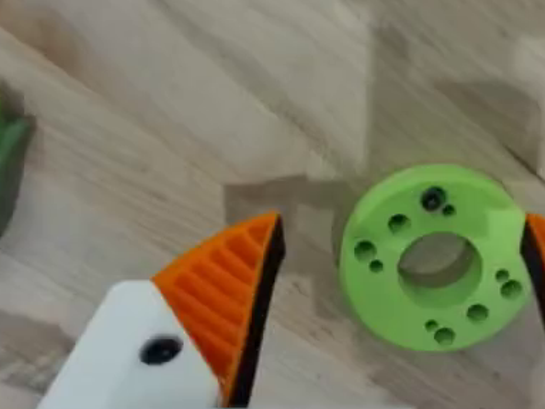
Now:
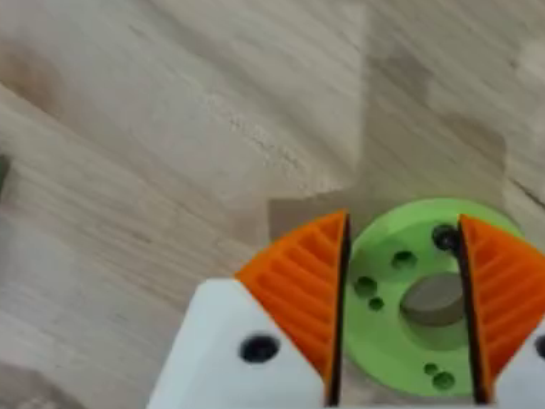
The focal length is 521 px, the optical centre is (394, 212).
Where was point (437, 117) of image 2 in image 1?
[434, 84]
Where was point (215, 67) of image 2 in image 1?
[229, 34]
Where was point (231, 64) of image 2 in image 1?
[244, 32]
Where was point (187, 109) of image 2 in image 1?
[202, 73]
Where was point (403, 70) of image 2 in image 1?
[403, 39]
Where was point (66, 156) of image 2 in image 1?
[88, 117]
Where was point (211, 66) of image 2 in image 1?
[225, 33]
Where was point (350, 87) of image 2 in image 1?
[354, 55]
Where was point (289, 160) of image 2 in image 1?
[296, 123]
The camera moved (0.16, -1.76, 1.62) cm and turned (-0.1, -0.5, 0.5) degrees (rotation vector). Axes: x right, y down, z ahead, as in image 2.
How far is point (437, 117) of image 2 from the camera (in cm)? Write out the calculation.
In image 1: (434, 84)
Lens distortion: small
Corrected for the turn = (434, 84) rotated by (0.1, 0.5, -0.5) degrees = (437, 83)
Parallax in y = 83 - 117 = -34 px
Pixels from centre = 83 - 212 = -129 px
Depth = (focal length * move down - pixels from centre * move ahead) / parallax = (521 * (-1.76) - (-129) * 1.62) / (-34) = (-916.96 - (-208.98)) / (-34) = -707.98 / (-34) = 20.8 cm
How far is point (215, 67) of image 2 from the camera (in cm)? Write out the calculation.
In image 1: (229, 34)
Lens distortion: small
Corrected for the turn = (229, 34) rotated by (0.1, 0.5, -0.5) degrees = (232, 35)
Parallax in y = 35 - 67 = -32 px
Pixels from centre = 35 - 212 = -177 px
Depth = (focal length * move down - pixels from centre * move ahead) / parallax = (521 * (-1.76) - (-177) * 1.62) / (-32) = (-916.96 - (-286.74)) / (-32) = -630.22 / (-32) = 19.7 cm
